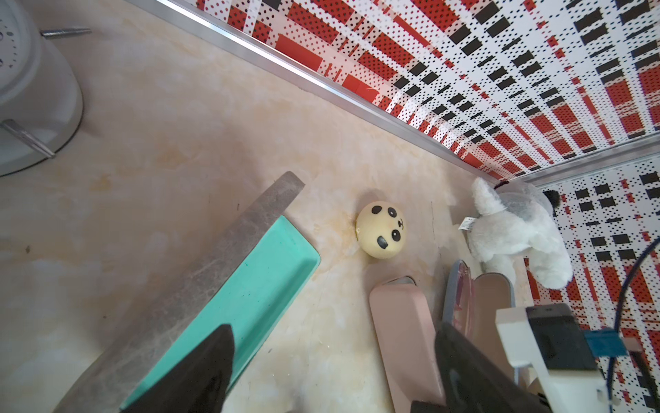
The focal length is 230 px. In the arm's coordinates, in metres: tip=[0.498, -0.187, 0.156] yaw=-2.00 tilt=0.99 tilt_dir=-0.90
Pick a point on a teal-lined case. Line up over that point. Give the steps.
Teal-lined case: at (250, 286)
Spot straight below the gripper: (243, 317)
Offset right in the picture ≈ 0.002 m
Offset up in the picture ≈ 0.024 m
Picture right, in the arm's axes = (cos(yaw), sin(yaw)) = (cos(-2.00), sin(-2.00)) = (-0.416, -0.909)
Picture up, in the arm's axes = (-sin(yaw), cos(yaw)) = (0.909, -0.416)
Move = offset right · picture right + offset up · picture up = 0.002 · (-0.416, -0.909) + 0.024 · (0.909, -0.416) = (0.021, -0.012) m
Target = tip + move = (0.498, -0.187) + (0.021, -0.012) = (0.519, -0.199) m
Length of the move = √(0.021² + (-0.012)²) = 0.024 m
Lined up already (within 0.02 m)? 0.024 ≥ 0.02, so no
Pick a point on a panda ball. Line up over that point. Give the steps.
Panda ball: at (382, 229)
Spot straight below the gripper: (243, 317)
Offset right in the picture ≈ 0.135 m
Offset up in the picture ≈ 0.085 m
Picture right, in the arm's axes = (cos(yaw), sin(yaw)) = (cos(-2.00), sin(-2.00)) = (-0.416, -0.909)
Picture up, in the arm's axes = (-sin(yaw), cos(yaw)) = (0.909, -0.416)
Move = offset right · picture right + offset up · picture up = 0.135 · (-0.416, -0.909) + 0.085 · (0.909, -0.416) = (0.021, -0.158) m
Target = tip + move = (0.498, -0.187) + (0.021, -0.158) = (0.519, -0.345) m
Length of the move = √(0.021² + (-0.158)²) = 0.159 m
Lined up already (within 0.02 m)? 0.159 ≥ 0.02, so no
